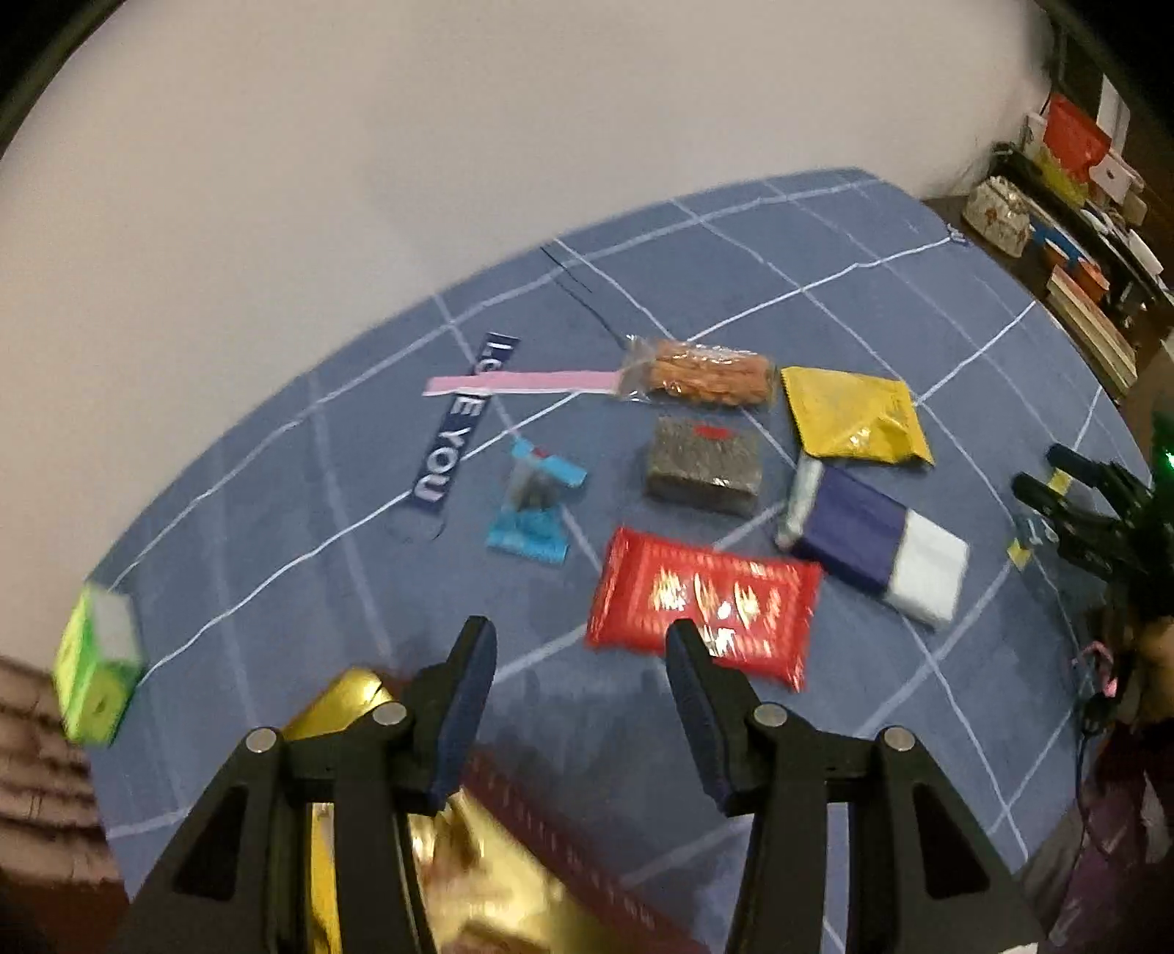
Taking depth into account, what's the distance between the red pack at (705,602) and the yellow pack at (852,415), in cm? 14.0 cm.
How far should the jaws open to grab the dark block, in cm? 6.0 cm.
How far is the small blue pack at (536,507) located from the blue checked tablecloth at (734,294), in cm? 22.6 cm.
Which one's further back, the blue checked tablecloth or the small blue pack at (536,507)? The blue checked tablecloth.
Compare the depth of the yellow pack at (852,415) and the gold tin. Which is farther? The yellow pack.
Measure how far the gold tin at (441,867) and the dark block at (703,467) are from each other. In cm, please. 23.8 cm.
